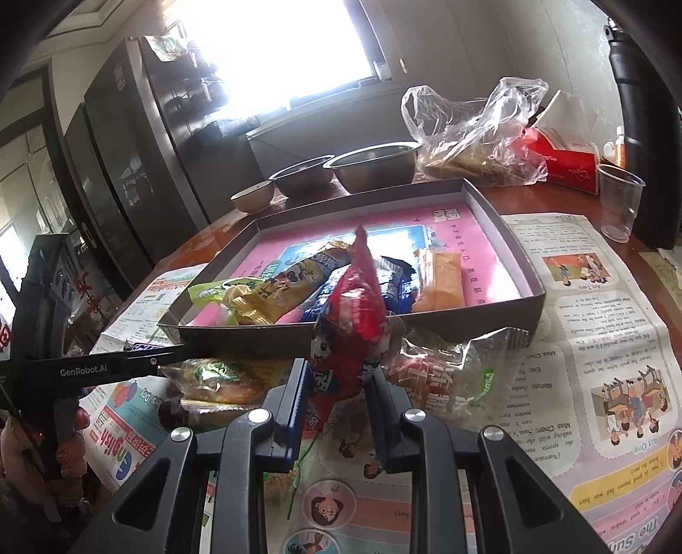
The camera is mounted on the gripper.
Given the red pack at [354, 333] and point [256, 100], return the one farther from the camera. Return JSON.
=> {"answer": "point [256, 100]"}
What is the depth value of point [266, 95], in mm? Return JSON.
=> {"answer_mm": 1117}
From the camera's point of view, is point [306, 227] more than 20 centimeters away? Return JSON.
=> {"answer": true}
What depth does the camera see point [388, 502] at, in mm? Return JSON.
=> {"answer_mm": 92}
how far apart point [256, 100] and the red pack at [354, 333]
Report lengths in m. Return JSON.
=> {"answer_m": 1.626}
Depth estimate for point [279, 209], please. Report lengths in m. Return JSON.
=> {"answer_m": 0.543}
